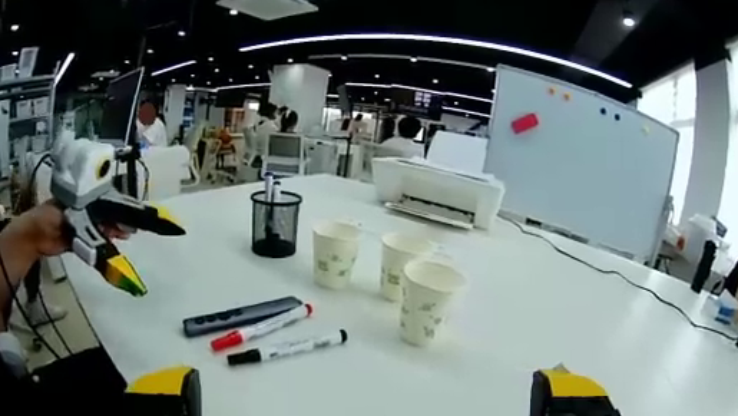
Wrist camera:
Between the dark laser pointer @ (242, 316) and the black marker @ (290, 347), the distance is 0.074 m.
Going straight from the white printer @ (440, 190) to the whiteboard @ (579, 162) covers 0.645 m.
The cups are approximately 0.061 m in width.
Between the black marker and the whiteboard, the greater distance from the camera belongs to the whiteboard.
